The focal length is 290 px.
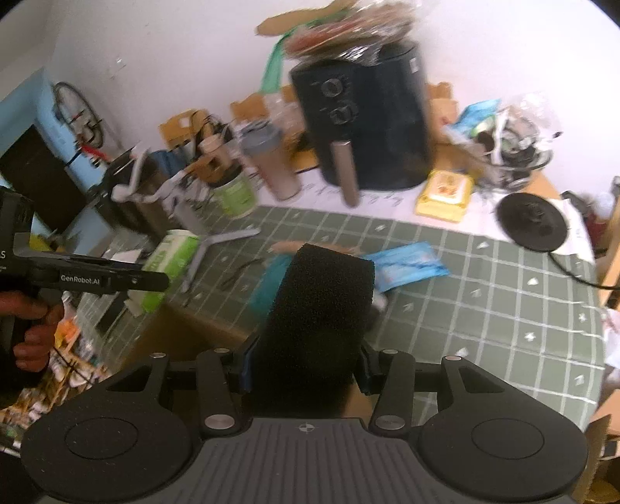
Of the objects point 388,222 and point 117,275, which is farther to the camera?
point 388,222

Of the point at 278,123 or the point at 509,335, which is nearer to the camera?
the point at 509,335

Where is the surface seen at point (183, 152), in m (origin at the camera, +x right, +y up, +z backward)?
(-0.603, 0.585, -1.268)

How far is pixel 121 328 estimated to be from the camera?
0.589 m

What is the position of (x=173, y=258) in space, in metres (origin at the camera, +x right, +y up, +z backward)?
(-0.132, 0.012, -0.273)

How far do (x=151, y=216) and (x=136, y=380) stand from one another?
0.711 m

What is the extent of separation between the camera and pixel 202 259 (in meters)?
0.635

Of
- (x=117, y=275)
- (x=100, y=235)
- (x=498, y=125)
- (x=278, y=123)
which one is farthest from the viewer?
(x=100, y=235)

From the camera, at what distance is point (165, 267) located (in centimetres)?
26.7

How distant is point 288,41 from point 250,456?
0.507 meters

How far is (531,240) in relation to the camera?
1.252 ft

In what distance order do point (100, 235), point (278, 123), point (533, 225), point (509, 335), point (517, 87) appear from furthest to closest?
point (100, 235) → point (278, 123) → point (517, 87) → point (533, 225) → point (509, 335)

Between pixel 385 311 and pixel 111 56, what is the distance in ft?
6.325

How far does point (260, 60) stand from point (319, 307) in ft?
3.443

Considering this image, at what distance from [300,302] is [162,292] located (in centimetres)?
19.1

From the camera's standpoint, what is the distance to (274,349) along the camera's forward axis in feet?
0.363

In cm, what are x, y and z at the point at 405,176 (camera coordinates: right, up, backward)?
(19.8, 18.7, -53.3)

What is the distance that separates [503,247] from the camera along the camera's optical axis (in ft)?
1.337

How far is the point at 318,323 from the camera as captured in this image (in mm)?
115

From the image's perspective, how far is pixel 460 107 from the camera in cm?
59.8

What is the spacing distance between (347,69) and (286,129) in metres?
0.420

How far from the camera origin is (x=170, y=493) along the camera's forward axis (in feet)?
0.113

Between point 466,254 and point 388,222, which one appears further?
point 388,222
